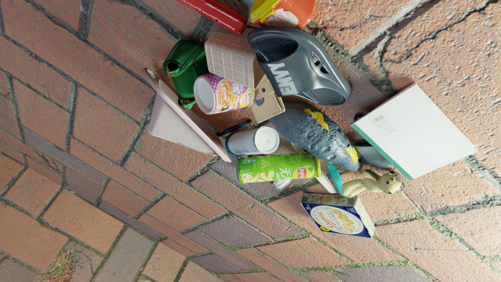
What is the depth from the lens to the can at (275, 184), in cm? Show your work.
Edge pixels: (250, 155), (281, 190)
Physical size across the view ≈ 13.3 cm
Size in the image = √((281 - 250)² + (190 - 155)²) = 47 px
Focal length ≈ 360 px
Depth = focal length · physical size / size in the image = 360 · 13.3 / 47 = 101.9 cm
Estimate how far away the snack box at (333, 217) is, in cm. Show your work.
Edge pixels: (303, 208), (370, 218)
Physical size across the view ≈ 21.2 cm
Size in the image = √((370 - 303)² + (218 - 208)²) = 68 px
Depth = focal length · physical size / size in the image = 360 · 21.2 / 68 = 112.2 cm
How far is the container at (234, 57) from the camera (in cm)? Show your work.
Edge pixels: (248, 27), (248, 87)
Physical size across the view ≈ 11.9 cm
Size in the image = 87 - 27 = 60 px
Depth = focal length · physical size / size in the image = 360 · 11.9 / 60 = 71.4 cm
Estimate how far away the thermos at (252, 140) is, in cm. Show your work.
Edge pixels: (225, 141), (279, 139)
Physical size across the view ≈ 14.3 cm
Size in the image = √((279 - 225)² + (141 - 139)²) = 54 px
Depth = focal length · physical size / size in the image = 360 · 14.3 / 54 = 95.3 cm
